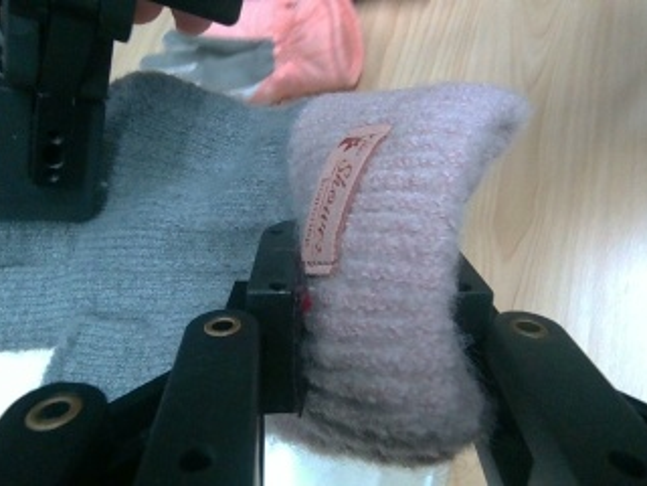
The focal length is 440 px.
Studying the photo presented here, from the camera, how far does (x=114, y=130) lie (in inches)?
5.13

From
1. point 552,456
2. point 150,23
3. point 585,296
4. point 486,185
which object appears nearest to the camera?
point 552,456

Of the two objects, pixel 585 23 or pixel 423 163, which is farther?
pixel 585 23

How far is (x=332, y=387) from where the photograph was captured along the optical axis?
0.260ft

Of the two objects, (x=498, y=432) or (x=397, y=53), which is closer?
(x=498, y=432)

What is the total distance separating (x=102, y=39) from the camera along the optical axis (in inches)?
3.31

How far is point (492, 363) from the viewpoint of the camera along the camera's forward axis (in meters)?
0.071

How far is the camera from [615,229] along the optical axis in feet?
0.848

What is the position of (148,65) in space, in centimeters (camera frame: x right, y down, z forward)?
(-18.3, -18.5, 45.3)

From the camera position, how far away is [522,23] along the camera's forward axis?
33.2 centimetres

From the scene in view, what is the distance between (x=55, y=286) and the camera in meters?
0.127

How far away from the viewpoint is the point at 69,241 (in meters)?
0.128

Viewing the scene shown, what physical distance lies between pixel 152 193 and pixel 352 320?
73 mm

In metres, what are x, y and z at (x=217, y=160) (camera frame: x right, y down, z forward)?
(-0.031, -0.024, 0.128)

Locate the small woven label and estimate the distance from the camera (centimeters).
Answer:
[340, 199], 8.6 centimeters

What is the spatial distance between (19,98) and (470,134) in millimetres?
98

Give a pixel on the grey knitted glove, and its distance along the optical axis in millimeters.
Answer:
(134, 252), 115 millimeters

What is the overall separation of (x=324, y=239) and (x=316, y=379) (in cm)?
2.6

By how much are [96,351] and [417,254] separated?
0.085 m
